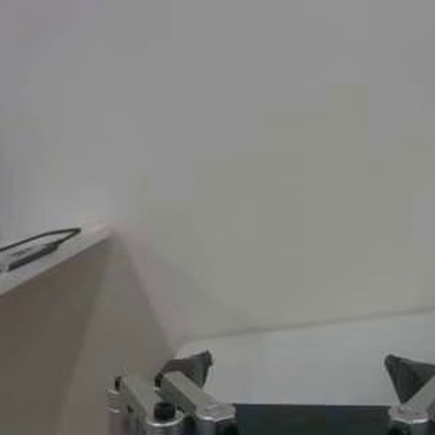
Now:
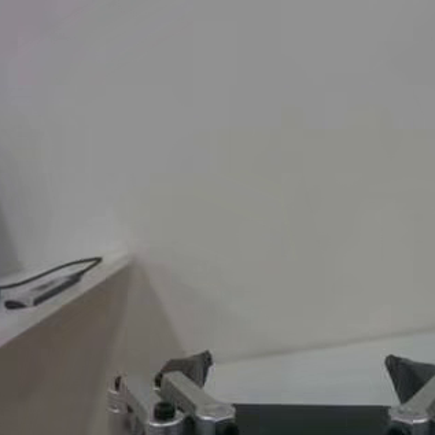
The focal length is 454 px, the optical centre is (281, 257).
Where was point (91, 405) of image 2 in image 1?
[66, 377]
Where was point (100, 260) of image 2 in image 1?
[79, 230]
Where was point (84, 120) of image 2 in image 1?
[67, 88]
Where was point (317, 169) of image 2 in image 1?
[301, 149]
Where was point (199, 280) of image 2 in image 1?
[179, 256]
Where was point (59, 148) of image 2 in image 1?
[41, 117]
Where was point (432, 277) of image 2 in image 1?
[409, 262]
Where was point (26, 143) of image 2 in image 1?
[7, 109]
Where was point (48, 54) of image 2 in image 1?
[32, 18]
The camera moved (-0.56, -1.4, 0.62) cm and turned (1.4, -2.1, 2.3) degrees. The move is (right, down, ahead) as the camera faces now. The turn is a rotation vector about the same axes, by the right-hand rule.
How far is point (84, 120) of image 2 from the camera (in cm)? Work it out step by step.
Same point in image 1: (67, 88)
Lens distortion: small
Corrected for the turn = (67, 88) rotated by (-1.4, 2.1, -2.3) degrees = (83, 111)
Disparity in y = 111 - 120 = -9 px, too small to triangulate
Depth by eye ≈ 68.0 cm
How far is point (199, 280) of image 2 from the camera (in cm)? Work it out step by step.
Same point in image 1: (179, 256)
Lens distortion: small
Corrected for the turn = (179, 256) rotated by (-1.4, 2.1, -2.3) degrees = (197, 271)
Disparity in y = 271 - 280 = -9 px, too small to triangulate
Depth by eye ≈ 70.0 cm
